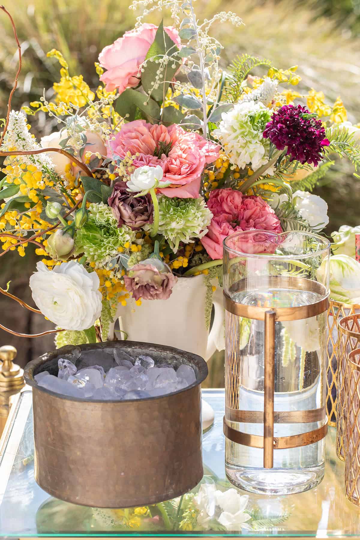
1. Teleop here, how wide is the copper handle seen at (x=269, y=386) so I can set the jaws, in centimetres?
1 centimetre
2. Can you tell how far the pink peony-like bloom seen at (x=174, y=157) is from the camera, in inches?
37 inches
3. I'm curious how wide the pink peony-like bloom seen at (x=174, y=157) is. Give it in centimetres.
10 centimetres
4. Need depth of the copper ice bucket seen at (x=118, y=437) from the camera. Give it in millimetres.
850 millimetres
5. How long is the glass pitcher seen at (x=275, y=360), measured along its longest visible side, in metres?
0.26 metres
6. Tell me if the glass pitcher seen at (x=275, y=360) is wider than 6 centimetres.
yes
